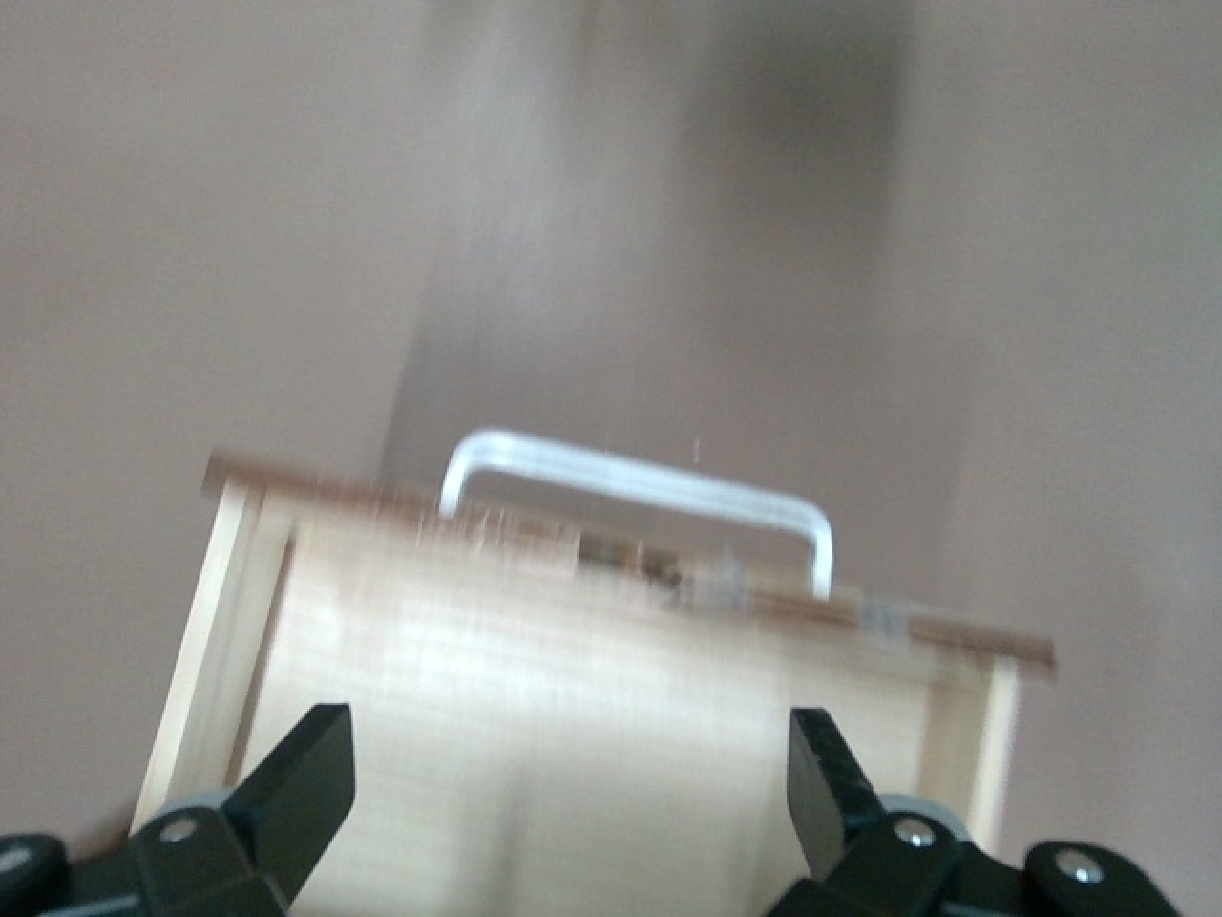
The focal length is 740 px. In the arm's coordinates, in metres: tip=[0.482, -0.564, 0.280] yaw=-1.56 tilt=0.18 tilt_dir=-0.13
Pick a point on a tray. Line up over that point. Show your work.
Tray: at (573, 667)
Going straight down, the gripper lands at: (585, 644)
Gap right in the picture ≈ -0.005 m
Gap up in the picture ≈ -0.009 m
Picture right, in the arm's axes = (cos(yaw), sin(yaw)) = (cos(-1.56), sin(-1.56)) = (0.011, -1.000)
Picture up, in the arm's axes = (-sin(yaw), cos(yaw)) = (1.000, 0.011)
Move = gap right · picture right + gap up · picture up = -0.005 · (0.011, -1.000) + (-0.009) · (1.000, 0.011) = (-0.009, 0.005) m
Target = tip + move = (0.482, -0.564) + (-0.009, 0.005) = (0.473, -0.559) m
Distance to move = √((-0.009)² + 0.005²) = 0.010 m
Already lined up (within 0.02 m)? 0.010 < 0.02, so yes
